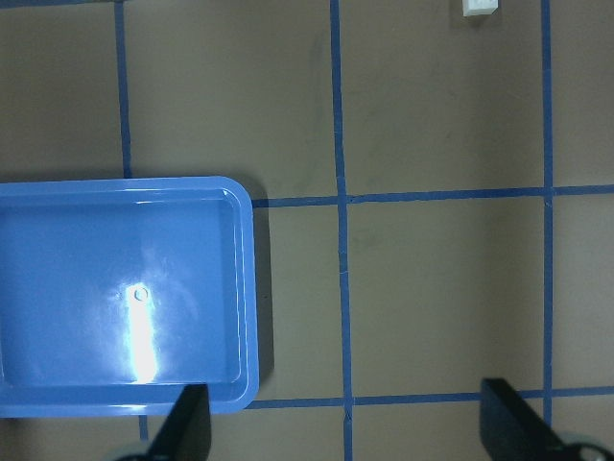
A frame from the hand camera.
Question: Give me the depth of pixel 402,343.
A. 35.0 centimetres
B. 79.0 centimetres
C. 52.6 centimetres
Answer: C

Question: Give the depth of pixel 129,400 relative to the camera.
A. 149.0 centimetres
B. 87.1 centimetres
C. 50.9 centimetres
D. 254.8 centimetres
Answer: C

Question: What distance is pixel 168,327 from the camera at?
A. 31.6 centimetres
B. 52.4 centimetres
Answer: B

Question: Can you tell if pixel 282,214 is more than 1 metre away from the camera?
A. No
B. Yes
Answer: A

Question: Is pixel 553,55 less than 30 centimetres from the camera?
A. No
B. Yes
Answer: A

